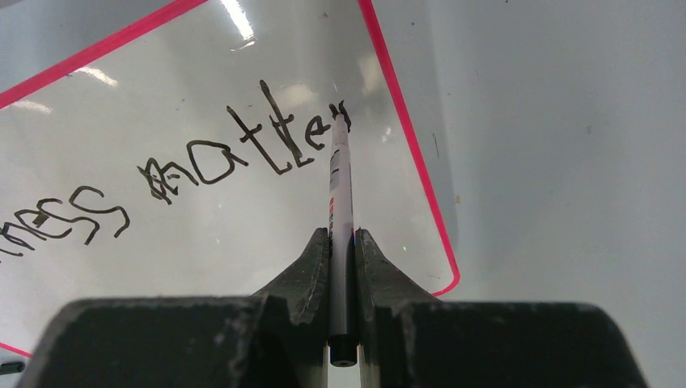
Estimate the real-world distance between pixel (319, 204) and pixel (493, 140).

0.202 m

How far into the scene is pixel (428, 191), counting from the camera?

0.240 m

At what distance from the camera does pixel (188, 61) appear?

0.170 m

